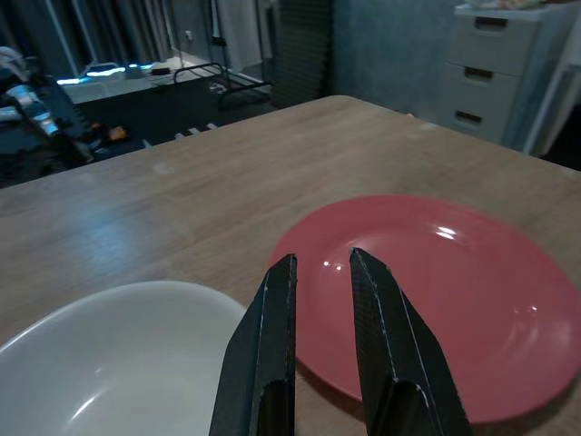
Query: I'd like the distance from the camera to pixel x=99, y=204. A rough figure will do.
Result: 0.39 m.
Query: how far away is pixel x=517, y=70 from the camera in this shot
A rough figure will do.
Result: 1.11 m.
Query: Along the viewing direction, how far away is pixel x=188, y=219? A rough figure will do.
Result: 0.36 m.
